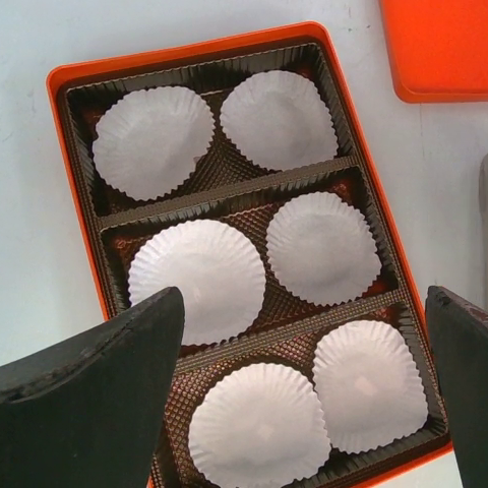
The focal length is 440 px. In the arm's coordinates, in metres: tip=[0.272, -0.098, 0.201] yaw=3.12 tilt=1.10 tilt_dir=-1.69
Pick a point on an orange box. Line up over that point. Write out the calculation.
Orange box: at (68, 76)
Where the gripper would land: (262, 319)
Gap right in the picture ≈ -0.137 m
Gap up in the picture ≈ 0.161 m
Picture right, in the arm's axes = (cos(yaw), sin(yaw)) = (cos(3.12), sin(3.12)) = (-1.000, 0.022)
Picture up, in the arm's axes = (-sin(yaw), cos(yaw)) = (-0.022, -1.000)
Move = gap right × picture right + gap up × picture up = -0.137 × (-1.000, 0.022) + 0.161 × (-0.022, -1.000) = (0.133, -0.164) m
Target = tip + move = (0.272, -0.098) + (0.133, -0.164) = (0.405, -0.262) m
Length of the move = √(0.133² + (-0.164)²) = 0.211 m
Lined up to begin with (within 0.02 m)? 0.211 ≥ 0.02, so no
